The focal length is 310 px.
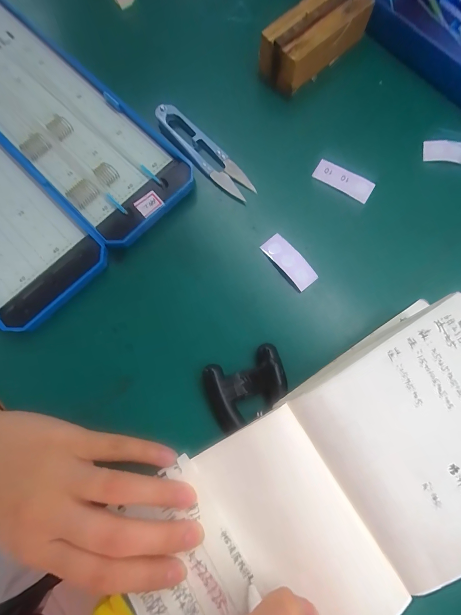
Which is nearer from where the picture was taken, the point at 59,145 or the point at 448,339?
the point at 448,339

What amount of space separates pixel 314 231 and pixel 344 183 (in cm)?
4.4

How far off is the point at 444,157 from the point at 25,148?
333 millimetres

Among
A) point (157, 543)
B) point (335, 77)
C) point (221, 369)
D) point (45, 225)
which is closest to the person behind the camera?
point (157, 543)

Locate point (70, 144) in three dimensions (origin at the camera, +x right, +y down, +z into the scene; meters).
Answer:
(-0.128, -0.131, 0.246)

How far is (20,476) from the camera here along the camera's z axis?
0.543ft

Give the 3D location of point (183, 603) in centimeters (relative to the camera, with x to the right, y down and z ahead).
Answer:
(-2.6, 16.2, 16.8)

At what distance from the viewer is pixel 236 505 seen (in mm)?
186

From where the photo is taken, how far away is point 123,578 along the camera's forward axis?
0.154m

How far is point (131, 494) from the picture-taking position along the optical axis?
16.4cm

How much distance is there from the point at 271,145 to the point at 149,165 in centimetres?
10.6

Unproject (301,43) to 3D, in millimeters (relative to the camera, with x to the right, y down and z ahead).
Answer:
(53, -199, 230)

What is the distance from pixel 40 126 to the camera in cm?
25.1

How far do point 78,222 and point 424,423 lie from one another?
0.259 meters

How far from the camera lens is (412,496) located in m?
0.165

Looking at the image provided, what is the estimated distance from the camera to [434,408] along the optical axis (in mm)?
167

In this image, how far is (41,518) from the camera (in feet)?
0.515

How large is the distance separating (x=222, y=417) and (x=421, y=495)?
0.116 meters

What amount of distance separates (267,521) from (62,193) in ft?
0.886

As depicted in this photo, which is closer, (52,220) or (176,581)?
(176,581)

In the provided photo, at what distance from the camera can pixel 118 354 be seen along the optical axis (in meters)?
0.214

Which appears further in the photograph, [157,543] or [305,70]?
[305,70]

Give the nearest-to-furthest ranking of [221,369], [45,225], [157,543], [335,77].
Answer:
[157,543]
[221,369]
[45,225]
[335,77]
